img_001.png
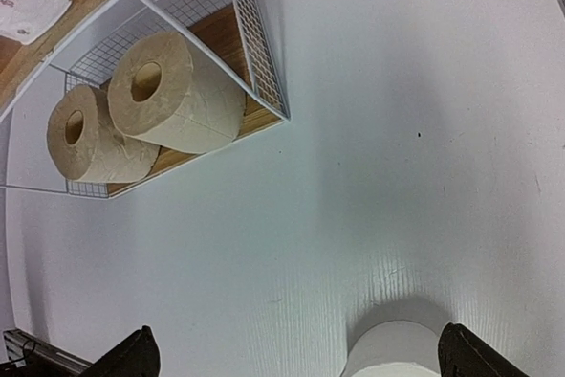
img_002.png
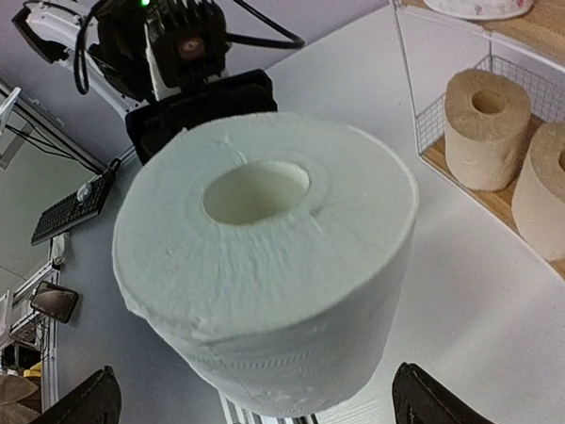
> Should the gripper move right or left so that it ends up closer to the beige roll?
Right
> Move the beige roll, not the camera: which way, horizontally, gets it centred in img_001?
Right
